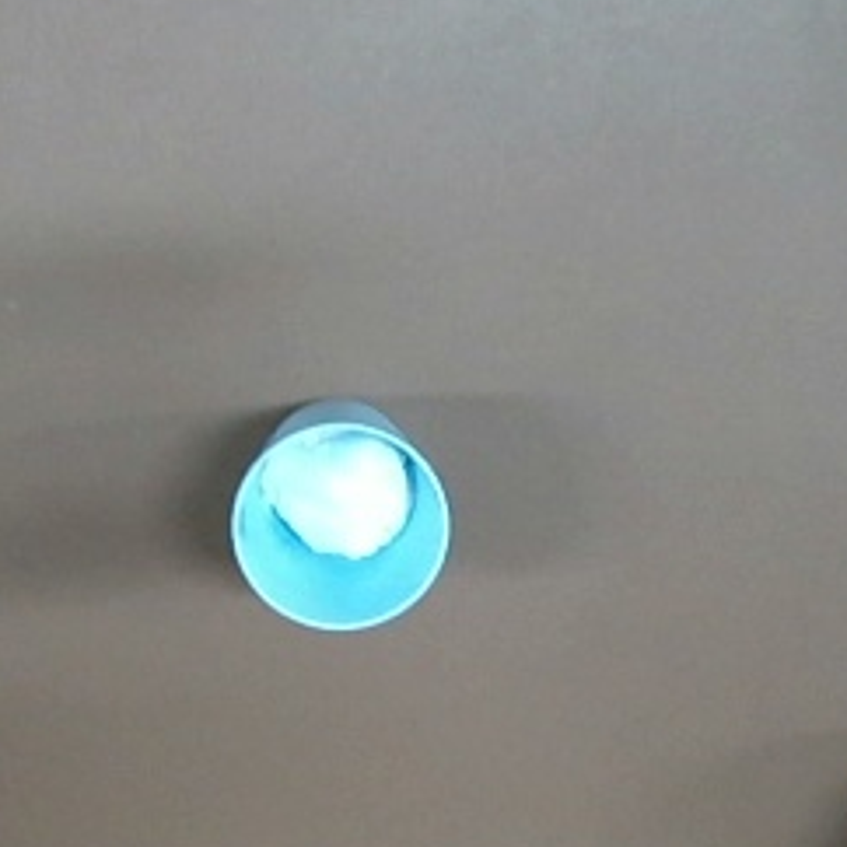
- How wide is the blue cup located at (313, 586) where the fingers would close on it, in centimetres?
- 8.3 cm.
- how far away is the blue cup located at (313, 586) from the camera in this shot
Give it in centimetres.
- 53.2 cm.
